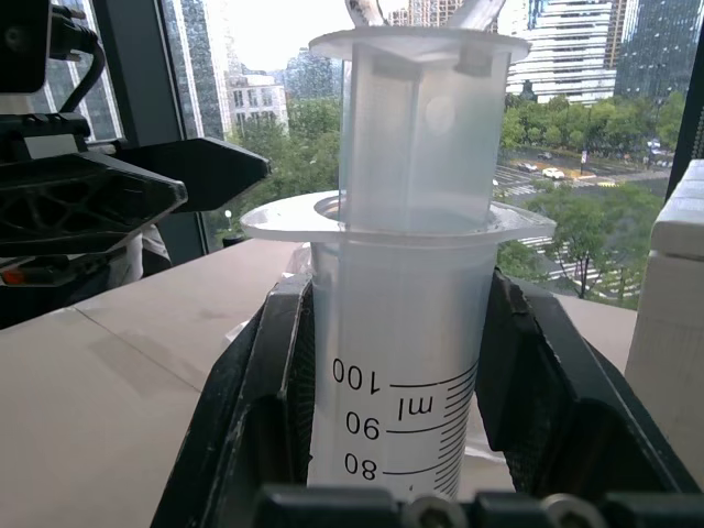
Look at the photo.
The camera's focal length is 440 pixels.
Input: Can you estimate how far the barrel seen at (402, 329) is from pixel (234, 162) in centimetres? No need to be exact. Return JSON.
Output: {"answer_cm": 12}
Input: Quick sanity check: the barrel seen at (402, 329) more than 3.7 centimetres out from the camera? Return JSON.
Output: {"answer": true}
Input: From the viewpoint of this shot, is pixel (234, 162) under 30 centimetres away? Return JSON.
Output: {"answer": true}
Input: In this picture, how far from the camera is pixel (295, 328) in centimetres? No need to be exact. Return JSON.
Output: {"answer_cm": 7}
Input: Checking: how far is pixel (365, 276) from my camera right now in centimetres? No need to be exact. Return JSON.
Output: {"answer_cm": 8}
